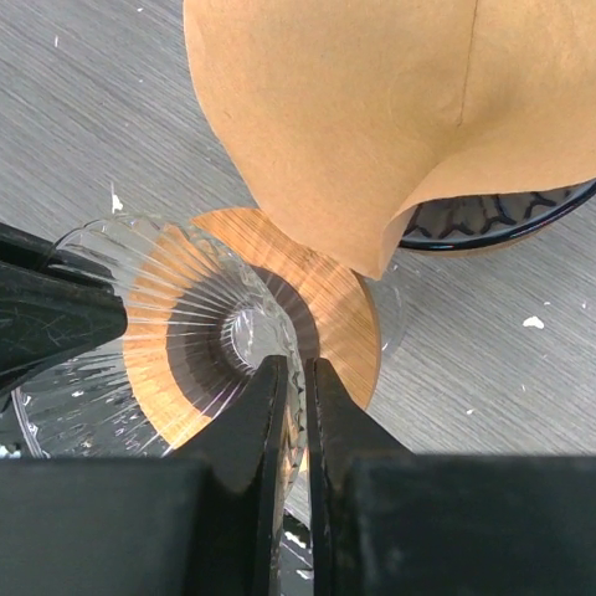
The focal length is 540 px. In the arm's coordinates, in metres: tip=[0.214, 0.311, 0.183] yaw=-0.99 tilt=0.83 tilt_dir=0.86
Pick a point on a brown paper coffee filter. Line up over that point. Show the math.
Brown paper coffee filter: at (388, 104)
Spot straight below the gripper: (388, 309)
Error right in the picture: about 0.029 m
Error up in the picture: about 0.061 m
Picture right, in the arm's axes = (cos(yaw), sin(yaw)) = (cos(-0.99), sin(-0.99)) = (0.549, -0.836)
Picture up, in the arm's axes = (-sin(yaw), cos(yaw)) = (0.836, 0.549)
Move = error right * picture right + error up * picture up = 0.029 * (0.549, -0.836) + 0.061 * (0.836, 0.549) = (0.067, 0.009) m
Target = tip + move = (0.214, 0.311) + (0.067, 0.009) = (0.281, 0.320) m
Length of the move = sqrt(0.067^2 + 0.009^2) = 0.068 m
Lined up before the move (within 0.02 m)? 0.068 >= 0.02, so no
